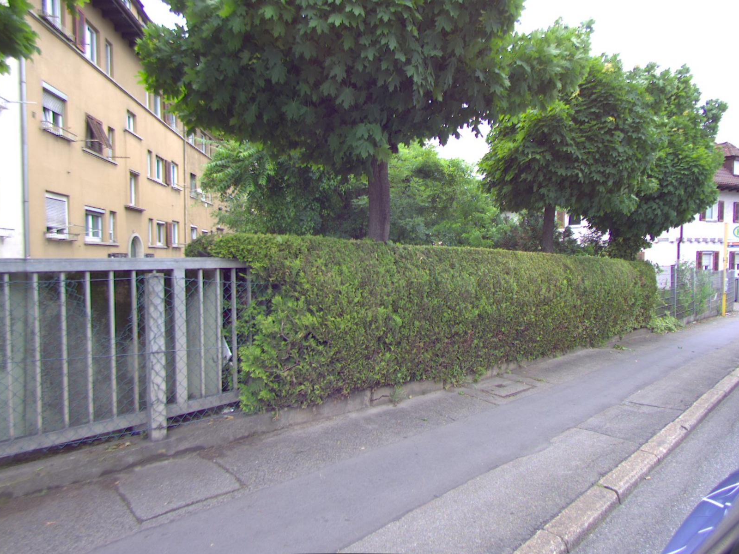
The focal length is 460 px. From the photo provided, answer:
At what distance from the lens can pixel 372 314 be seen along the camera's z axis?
425cm

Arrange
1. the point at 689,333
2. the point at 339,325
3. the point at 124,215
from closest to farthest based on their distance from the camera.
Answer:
the point at 339,325, the point at 689,333, the point at 124,215

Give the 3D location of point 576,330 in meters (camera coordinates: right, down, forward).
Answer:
(3.38, 0.84, 7.68)

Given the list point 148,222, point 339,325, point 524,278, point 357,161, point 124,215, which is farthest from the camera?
point 148,222

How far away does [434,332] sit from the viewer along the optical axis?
4.94 metres

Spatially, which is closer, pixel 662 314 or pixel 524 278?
pixel 524 278

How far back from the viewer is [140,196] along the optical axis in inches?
742

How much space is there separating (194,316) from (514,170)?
5.62m

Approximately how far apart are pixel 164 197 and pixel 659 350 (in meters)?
20.9

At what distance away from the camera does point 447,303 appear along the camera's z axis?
5.12 metres

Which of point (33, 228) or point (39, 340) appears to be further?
point (33, 228)

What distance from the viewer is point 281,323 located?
3632 millimetres

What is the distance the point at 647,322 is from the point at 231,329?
33.9ft

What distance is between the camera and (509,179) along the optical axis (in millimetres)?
7614

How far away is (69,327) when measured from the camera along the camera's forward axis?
2.83 metres

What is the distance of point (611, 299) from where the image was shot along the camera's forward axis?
8629mm

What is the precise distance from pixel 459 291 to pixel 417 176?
7.82 meters

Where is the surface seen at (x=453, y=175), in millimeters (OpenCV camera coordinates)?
(2292, -2667, 12628)

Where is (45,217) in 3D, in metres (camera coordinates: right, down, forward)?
(-9.07, -1.61, 12.42)

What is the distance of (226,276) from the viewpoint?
13.0 feet

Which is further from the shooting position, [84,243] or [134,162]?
[134,162]

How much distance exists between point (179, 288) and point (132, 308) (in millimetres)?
332

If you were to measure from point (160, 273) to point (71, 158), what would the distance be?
13424 millimetres
